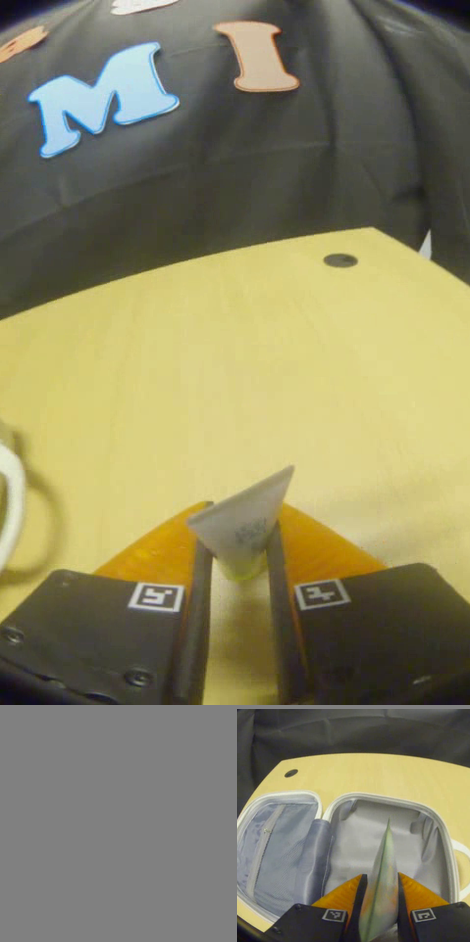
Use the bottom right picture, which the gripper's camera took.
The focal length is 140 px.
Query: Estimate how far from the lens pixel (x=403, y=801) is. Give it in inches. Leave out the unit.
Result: 10.3
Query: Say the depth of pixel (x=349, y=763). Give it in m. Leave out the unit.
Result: 0.521
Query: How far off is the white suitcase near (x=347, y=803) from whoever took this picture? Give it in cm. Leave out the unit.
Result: 29.7
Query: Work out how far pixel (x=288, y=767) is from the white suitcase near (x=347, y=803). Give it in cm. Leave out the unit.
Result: 49.5
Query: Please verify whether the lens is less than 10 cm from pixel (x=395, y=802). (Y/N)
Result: N
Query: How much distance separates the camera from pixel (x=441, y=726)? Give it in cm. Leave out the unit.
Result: 41.3
